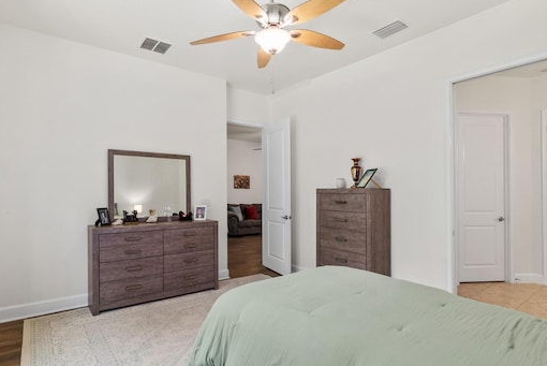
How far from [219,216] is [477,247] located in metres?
3.61

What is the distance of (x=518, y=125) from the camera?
4.24 m

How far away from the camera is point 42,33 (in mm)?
3070

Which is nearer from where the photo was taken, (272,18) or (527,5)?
(272,18)

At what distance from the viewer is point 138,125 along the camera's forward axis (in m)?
3.62

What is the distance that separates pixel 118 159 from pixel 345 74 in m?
2.99

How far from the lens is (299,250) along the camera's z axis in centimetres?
454

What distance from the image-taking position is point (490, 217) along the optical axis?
4204 mm

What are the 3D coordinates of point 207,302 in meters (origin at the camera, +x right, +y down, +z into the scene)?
(-0.74, 1.34, 3.26)

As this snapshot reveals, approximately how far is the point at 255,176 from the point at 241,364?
8.08 m

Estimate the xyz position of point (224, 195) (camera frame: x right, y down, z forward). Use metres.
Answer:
(-0.71, 0.20, 4.30)

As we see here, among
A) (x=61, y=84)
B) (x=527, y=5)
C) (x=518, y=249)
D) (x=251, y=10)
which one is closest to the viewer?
(x=251, y=10)

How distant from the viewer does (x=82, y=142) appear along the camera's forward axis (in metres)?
3.24

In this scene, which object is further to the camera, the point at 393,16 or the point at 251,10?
the point at 393,16

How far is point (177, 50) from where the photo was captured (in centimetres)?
346

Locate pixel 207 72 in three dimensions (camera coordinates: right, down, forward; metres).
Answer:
(-0.90, -1.48, 4.09)

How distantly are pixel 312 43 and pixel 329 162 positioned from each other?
193cm

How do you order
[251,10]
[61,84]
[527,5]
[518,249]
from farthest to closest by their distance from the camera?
[518,249]
[61,84]
[527,5]
[251,10]

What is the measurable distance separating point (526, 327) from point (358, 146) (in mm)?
2777

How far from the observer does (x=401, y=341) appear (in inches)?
42.4

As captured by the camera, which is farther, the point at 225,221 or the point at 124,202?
the point at 225,221

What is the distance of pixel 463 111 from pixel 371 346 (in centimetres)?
421

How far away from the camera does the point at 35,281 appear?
291 centimetres
